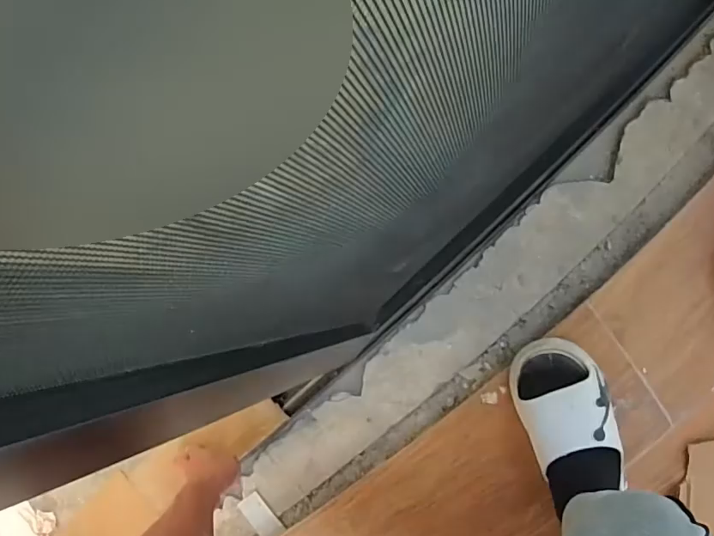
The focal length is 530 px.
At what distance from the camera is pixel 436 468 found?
645mm

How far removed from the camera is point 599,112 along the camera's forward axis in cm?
58.2

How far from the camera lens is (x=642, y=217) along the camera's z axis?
623 mm

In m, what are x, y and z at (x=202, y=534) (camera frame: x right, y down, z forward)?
(-0.152, 0.267, 0.465)

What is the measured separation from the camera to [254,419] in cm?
67.5

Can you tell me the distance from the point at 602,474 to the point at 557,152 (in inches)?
14.73

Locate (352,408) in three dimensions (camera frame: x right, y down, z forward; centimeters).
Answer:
(-0.5, 19.7, 72.5)

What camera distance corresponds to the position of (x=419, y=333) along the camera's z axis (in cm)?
70.8

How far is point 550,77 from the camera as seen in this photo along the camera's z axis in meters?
0.53

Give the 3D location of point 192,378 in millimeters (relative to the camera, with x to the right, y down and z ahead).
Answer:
(-83, 55, 255)

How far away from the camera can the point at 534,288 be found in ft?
2.17

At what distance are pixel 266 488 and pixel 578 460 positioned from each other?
0.47m

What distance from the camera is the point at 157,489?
713 mm

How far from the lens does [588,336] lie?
60.3 centimetres

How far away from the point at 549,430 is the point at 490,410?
0.289ft
